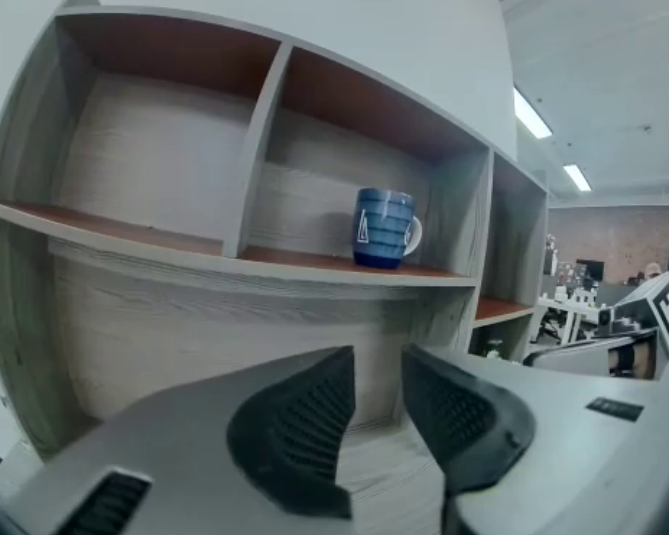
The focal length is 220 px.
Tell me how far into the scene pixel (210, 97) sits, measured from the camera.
Around 238mm
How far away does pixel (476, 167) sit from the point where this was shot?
Around 269mm
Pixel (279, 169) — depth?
Around 291mm
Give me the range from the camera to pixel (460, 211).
Around 302mm
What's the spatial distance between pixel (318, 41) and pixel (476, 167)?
Around 354mm
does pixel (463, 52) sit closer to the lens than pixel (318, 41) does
No
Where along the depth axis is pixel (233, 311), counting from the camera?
Around 309mm
